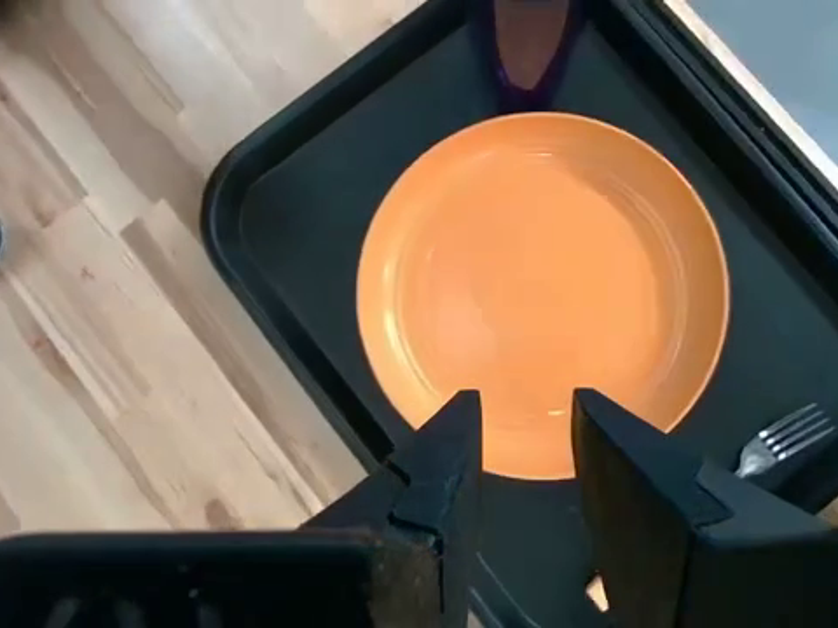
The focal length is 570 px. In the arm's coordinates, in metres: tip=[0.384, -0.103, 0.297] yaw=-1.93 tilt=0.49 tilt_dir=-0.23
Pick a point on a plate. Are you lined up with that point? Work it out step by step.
Plate: pixel (547, 288)
Spot straight below the gripper: (523, 397)
Error right in the picture ≈ 0.017 m
Error up in the picture ≈ 0.079 m
Picture right, in the arm's axes = (cos(yaw), sin(yaw)) = (cos(-1.93), sin(-1.93)) = (-0.352, -0.936)
Picture up, in the arm's axes = (-sin(yaw), cos(yaw)) = (0.936, -0.352)
Move = error right × picture right + error up × picture up = 0.017 × (-0.352, -0.936) + 0.079 × (0.936, -0.352) = (0.068, -0.044) m
Target = tip + move = (0.384, -0.103) + (0.068, -0.044) = (0.452, -0.147) m
Distance to move = √(0.068² + (-0.044)²) = 0.081 m
Lined up (within 0.02 m)? 0.081 ≥ 0.02, so no
